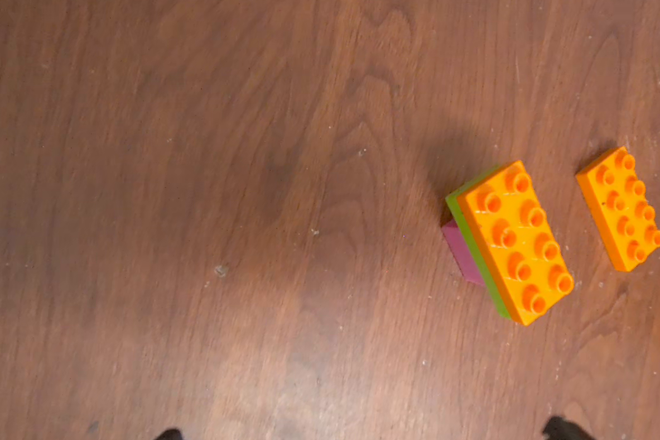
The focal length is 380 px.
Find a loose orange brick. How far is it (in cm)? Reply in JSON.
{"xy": [620, 210], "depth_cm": 21.5}
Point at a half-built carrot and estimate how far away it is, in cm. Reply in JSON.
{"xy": [514, 238], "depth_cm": 16.3}
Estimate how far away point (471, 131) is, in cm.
20.2
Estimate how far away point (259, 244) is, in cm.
17.4
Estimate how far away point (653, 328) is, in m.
0.24
